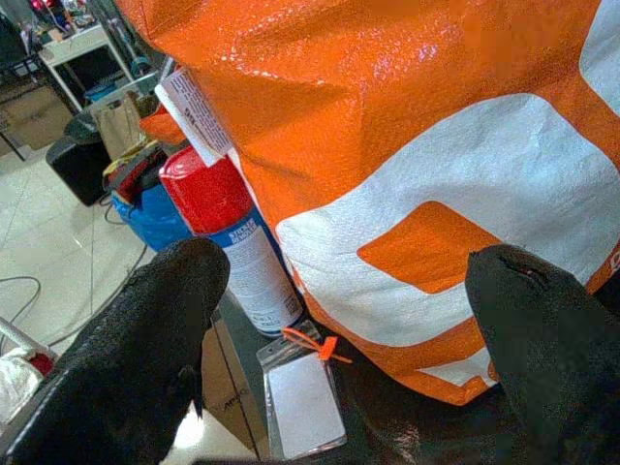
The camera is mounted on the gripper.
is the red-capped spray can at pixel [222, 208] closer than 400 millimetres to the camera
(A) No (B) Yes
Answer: (B)
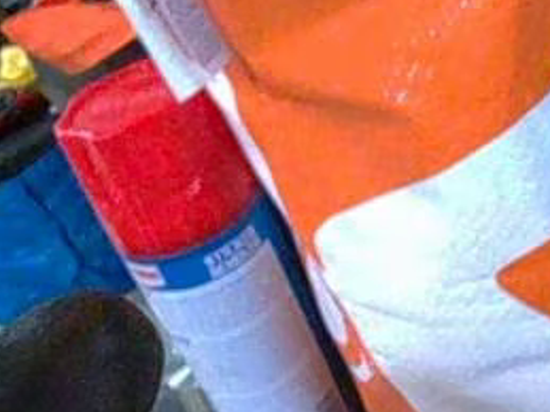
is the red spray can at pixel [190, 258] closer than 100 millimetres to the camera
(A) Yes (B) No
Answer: (B)
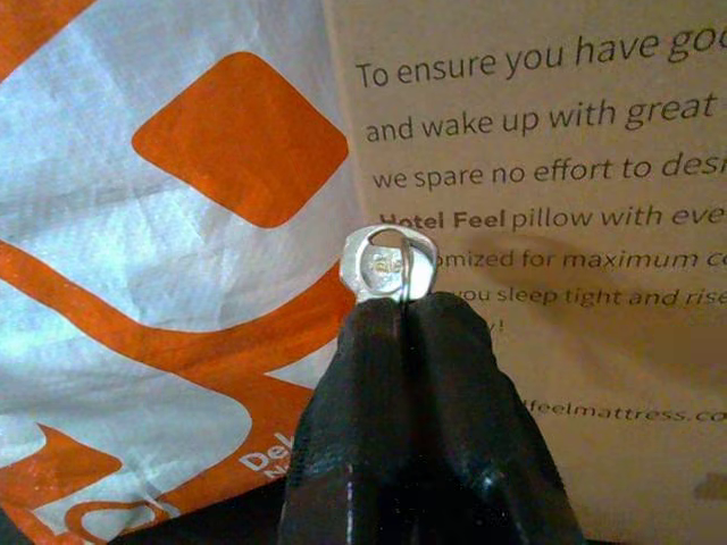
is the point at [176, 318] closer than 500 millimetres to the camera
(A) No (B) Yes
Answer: (B)
